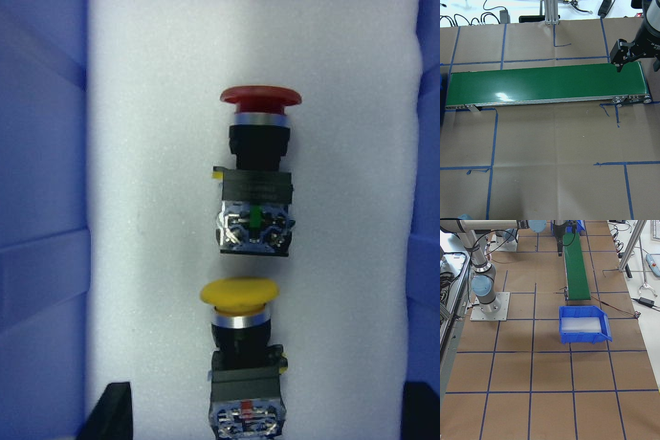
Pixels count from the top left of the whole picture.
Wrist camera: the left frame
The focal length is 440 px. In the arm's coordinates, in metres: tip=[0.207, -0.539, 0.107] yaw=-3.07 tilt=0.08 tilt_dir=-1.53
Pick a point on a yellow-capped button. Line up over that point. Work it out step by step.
Yellow-capped button: at (239, 364)
Going straight down, the gripper lands at: (263, 347)
Error right in the picture ≈ -0.012 m
Error up in the picture ≈ -0.007 m
Picture right, in the arm's axes = (cos(yaw), sin(yaw)) = (cos(-3.07), sin(-3.07)) = (-0.997, -0.072)
Picture up, in the arm's axes = (-sin(yaw), cos(yaw)) = (0.072, -0.997)
Move = error right × picture right + error up × picture up = -0.012 × (-0.997, -0.072) + (-0.007) × (0.072, -0.997) = (0.011, 0.008) m
New position = tip + move = (0.207, -0.539) + (0.011, 0.008) = (0.218, -0.531) m
Distance to move = √(0.011² + 0.008²) = 0.014 m
Lined up to begin with (within 0.02 m)? 0.014 < 0.02, so yes
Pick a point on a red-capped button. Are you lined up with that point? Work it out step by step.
Red-capped button: at (259, 191)
Going straight down, the gripper lands at: (263, 347)
Error right in the picture ≈ -0.001 m
Error up in the picture ≈ 0.074 m
Picture right, in the arm's axes = (cos(yaw), sin(yaw)) = (cos(-3.07), sin(-3.07)) = (-0.997, -0.072)
Picture up, in the arm's axes = (-sin(yaw), cos(yaw)) = (0.072, -0.997)
Move = error right × picture right + error up × picture up = -0.001 × (-0.997, -0.072) + 0.074 × (0.072, -0.997) = (0.006, -0.074) m
New position = tip + move = (0.207, -0.539) + (0.006, -0.074) = (0.213, -0.613) m
Distance to move = √(0.006² + (-0.074)²) = 0.074 m
Lined up (within 0.02 m)? 0.074 ≥ 0.02, so no
